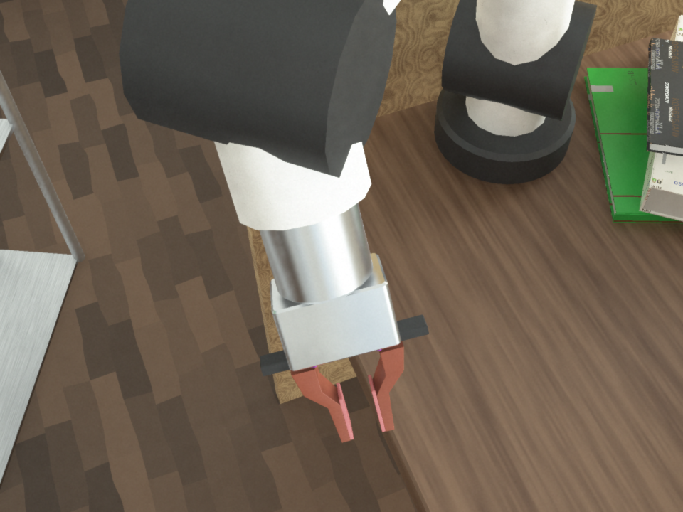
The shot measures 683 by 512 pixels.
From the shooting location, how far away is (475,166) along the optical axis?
0.67 m

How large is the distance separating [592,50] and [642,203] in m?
0.28

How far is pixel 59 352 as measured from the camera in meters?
1.28

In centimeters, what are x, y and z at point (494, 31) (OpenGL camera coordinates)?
(10.5, 15.4, -57.6)

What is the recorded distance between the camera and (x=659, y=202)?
2.095 feet

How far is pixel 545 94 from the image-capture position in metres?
0.60

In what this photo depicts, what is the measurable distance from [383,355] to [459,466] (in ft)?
0.49

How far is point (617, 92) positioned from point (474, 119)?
14.6cm

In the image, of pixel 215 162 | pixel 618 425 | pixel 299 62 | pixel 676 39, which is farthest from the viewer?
pixel 215 162

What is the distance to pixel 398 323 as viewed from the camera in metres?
0.44

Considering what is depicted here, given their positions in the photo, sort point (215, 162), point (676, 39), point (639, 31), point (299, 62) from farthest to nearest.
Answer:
point (215, 162)
point (639, 31)
point (676, 39)
point (299, 62)

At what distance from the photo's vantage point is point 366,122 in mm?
388

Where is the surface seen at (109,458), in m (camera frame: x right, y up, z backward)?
(-0.327, -0.286, -1.183)

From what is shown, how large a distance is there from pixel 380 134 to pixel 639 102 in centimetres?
22.4

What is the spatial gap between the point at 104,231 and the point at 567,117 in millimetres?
945

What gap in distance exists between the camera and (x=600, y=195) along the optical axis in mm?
674

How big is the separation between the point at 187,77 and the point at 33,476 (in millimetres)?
983

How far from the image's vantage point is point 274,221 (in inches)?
14.77

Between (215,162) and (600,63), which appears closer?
(600,63)

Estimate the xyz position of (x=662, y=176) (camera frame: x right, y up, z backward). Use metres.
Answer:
(0.243, 0.060, -0.632)

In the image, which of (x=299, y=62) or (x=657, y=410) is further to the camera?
(x=657, y=410)

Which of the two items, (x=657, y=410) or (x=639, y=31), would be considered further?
(x=639, y=31)

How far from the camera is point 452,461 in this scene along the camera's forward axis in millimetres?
547
